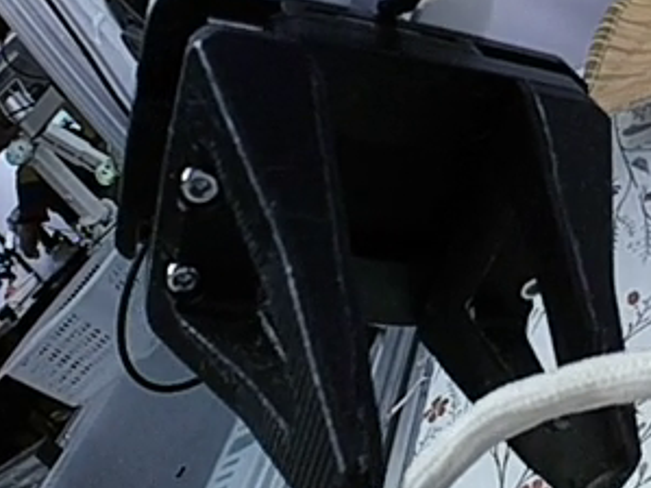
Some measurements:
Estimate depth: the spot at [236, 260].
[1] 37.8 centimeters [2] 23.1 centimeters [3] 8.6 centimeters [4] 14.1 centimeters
4
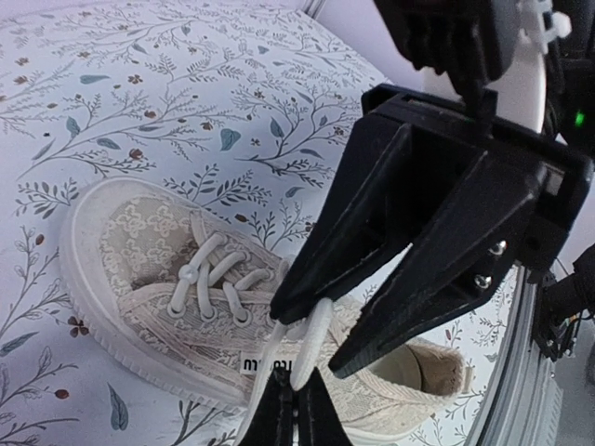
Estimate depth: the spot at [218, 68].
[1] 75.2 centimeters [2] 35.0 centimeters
2
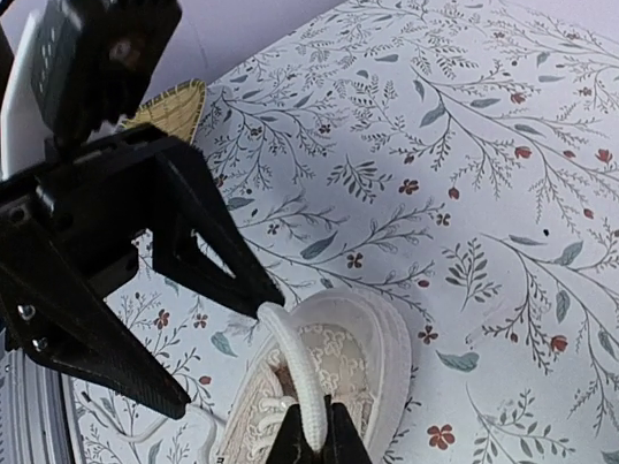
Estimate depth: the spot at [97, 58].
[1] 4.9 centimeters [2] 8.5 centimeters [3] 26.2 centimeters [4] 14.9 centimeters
2
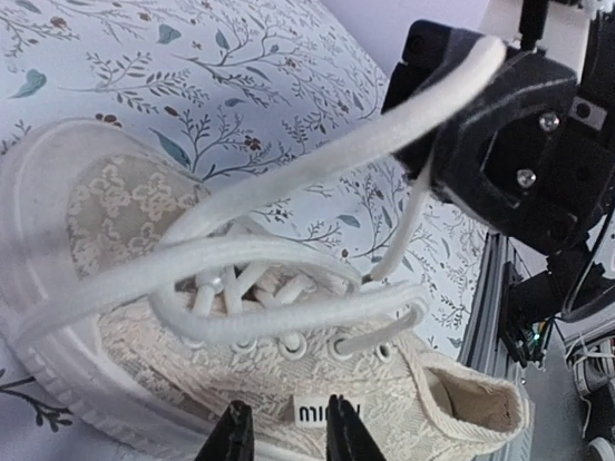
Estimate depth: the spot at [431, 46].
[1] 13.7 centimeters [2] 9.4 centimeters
1
